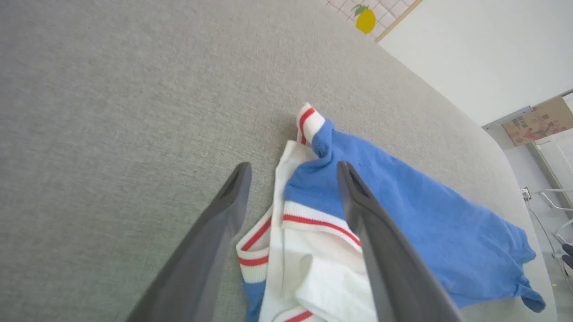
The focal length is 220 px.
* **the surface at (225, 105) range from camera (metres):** 0.171
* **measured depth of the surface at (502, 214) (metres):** 0.368
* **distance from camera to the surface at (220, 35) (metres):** 0.194
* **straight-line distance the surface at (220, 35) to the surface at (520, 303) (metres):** 0.555
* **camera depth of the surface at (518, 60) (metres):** 1.031
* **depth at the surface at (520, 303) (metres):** 0.309
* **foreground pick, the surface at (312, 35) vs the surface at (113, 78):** surface at (113, 78)
